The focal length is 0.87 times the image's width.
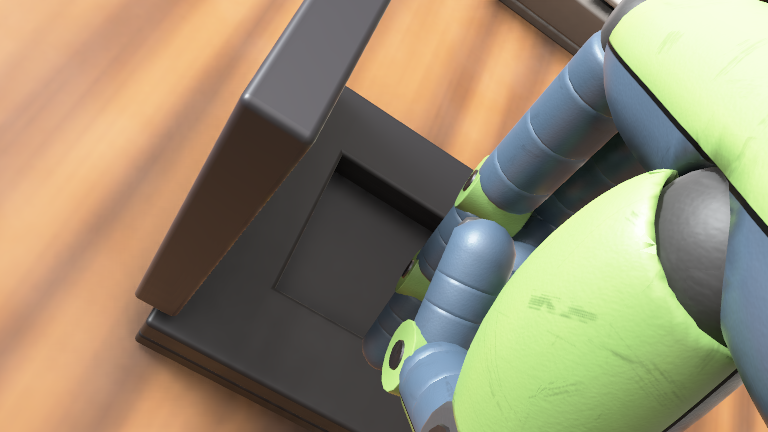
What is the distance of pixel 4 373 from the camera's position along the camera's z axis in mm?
226

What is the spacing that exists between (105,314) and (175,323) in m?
0.036

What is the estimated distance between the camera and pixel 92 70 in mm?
283

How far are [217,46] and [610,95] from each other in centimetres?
24.7

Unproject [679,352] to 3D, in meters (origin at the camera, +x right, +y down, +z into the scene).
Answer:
(0.034, 0.016, 0.076)

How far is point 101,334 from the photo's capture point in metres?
0.245

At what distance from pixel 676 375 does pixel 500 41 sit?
0.362 m

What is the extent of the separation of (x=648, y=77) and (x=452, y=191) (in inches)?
8.50

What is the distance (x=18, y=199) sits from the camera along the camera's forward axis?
0.818 ft

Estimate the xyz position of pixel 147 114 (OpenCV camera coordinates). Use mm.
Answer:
(-102, -44, 287)

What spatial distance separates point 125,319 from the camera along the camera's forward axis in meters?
0.251

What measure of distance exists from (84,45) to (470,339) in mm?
226

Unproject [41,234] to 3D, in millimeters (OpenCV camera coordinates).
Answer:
(-127, 7, 248)

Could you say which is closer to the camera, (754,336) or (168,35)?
(754,336)

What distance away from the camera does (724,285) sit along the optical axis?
0.071 metres

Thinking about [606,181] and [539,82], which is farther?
[539,82]

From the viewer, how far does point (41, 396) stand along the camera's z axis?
229 millimetres

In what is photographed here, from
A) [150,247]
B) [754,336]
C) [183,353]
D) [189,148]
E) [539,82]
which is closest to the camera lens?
[754,336]

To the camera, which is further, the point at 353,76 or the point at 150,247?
the point at 353,76

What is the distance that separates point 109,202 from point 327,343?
0.103 meters

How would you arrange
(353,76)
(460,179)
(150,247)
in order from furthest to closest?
(353,76) → (460,179) → (150,247)

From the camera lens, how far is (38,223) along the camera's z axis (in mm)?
249

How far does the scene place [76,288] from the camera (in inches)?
9.72
